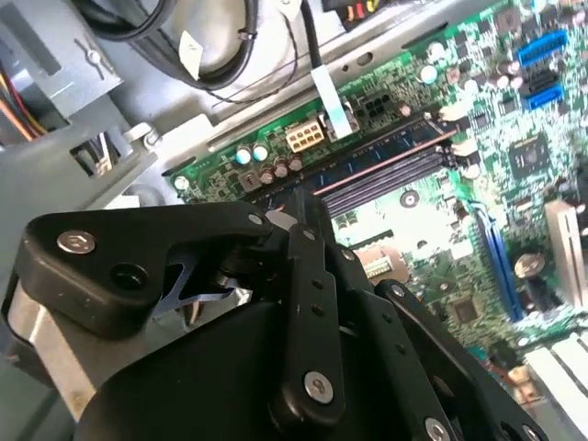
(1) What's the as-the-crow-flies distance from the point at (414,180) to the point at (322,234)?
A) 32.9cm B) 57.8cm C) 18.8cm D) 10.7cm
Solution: D)
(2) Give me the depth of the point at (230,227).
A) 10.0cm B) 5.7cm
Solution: A)
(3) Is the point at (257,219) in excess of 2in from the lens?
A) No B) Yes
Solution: B)
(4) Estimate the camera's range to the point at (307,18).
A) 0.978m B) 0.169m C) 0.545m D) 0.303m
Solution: B)
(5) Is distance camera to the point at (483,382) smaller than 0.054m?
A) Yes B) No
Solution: B)
